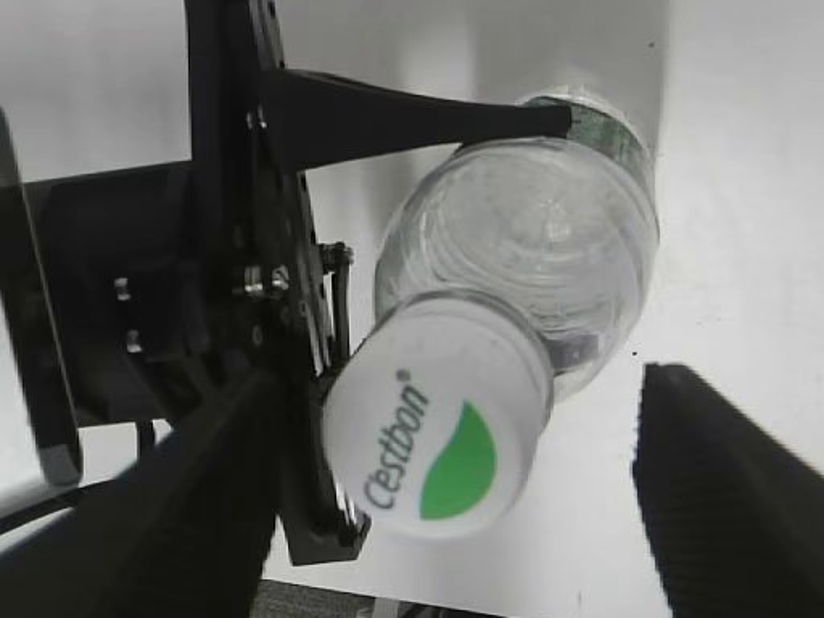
**I'm trying to aim at the bottle at (512, 277) — tell me the sideways and up/down shift. [cm] A rough figure will do. Tell me briefly.**
Shift it 1 centimeter to the right and 1 centimeter up.

**How far ahead of the fingertips, along the gripper's axis, is the bottle at (512, 277) in cm? A rough figure will do. Tell me briefly.**
Roughly 4 centimeters ahead of the tips.

**How far are the fingers' ends from the white cap at (436, 411) in cm? A rough figure will do. Tell me briefly.**
About 1 centimeter straight-line.

